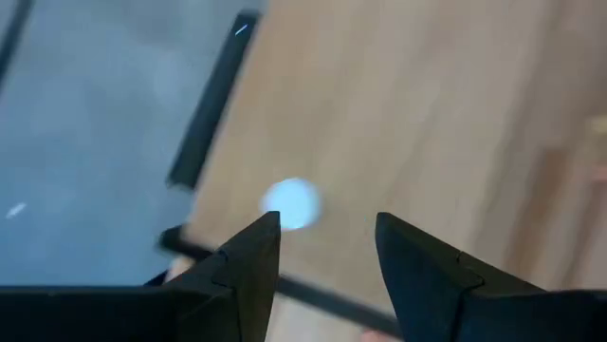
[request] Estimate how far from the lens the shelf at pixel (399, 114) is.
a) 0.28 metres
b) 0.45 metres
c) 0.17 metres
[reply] a
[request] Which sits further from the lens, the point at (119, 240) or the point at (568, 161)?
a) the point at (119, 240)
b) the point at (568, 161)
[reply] a
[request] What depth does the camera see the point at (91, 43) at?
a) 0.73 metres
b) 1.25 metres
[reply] b
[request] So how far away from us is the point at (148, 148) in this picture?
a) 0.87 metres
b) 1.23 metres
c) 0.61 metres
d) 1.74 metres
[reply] b
